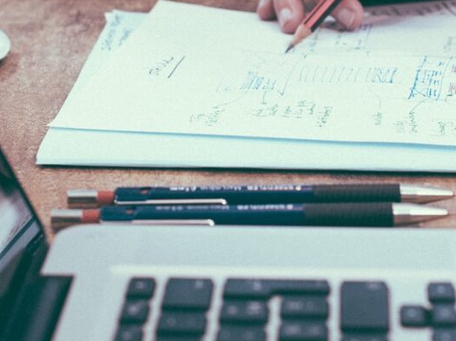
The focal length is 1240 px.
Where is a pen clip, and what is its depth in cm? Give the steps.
Position in the image: (176, 200)
Endpoints: (114, 203), (226, 200)
Size in pixels = sqrt((226 - 114)**2 + (203 - 200)**2) = 112 px
Physical size ~ 4.3 cm
Depth = focal length * physical size / size in pixels = 1240 * 4.3 / 112 = 47.6 cm
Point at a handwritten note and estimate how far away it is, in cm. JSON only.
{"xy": [402, 76], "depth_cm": 54.8}
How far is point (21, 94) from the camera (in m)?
0.56
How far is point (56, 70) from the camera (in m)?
0.57
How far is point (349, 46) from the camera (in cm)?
57.7
